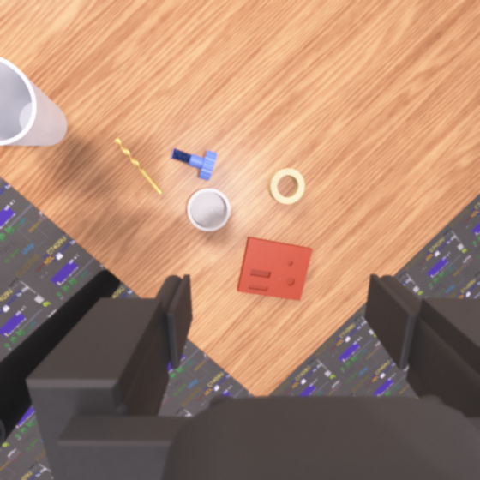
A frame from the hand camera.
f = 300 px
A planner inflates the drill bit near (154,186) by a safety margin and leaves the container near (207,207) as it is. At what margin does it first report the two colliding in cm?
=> About 3.8 cm
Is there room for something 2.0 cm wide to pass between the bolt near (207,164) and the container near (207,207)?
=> No
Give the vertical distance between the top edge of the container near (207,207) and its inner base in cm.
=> About 2.6 cm
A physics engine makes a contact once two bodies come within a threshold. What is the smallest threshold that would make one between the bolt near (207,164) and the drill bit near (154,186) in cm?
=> About 4.0 cm
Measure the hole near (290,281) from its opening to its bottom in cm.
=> About 0.4 cm
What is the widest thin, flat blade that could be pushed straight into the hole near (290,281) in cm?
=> About 1.3 cm
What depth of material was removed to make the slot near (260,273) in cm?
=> About 0.6 cm
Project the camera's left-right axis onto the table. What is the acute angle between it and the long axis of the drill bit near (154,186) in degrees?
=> About 52 deg
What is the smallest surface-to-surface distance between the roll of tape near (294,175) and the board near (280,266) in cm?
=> About 5.9 cm
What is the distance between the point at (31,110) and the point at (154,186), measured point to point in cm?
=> About 17.4 cm
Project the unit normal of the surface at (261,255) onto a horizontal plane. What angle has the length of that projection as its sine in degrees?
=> About 0 deg
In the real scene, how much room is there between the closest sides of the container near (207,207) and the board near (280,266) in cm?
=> About 4.4 cm
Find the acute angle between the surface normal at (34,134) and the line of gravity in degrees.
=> About 83 deg
